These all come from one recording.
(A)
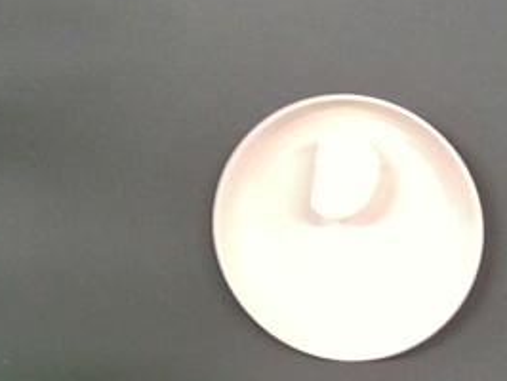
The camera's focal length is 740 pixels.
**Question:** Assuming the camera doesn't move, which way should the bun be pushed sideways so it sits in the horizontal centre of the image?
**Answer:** left

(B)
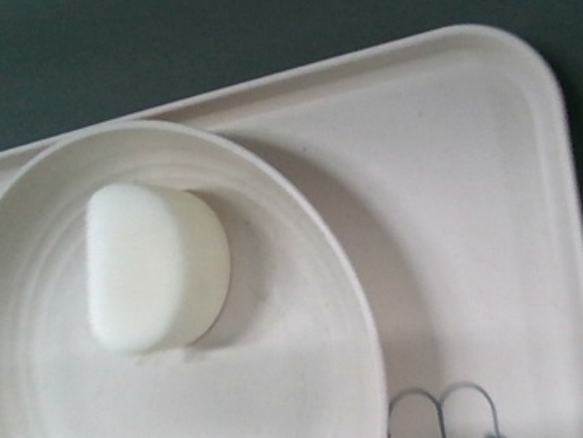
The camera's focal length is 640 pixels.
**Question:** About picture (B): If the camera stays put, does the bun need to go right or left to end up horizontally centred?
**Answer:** right

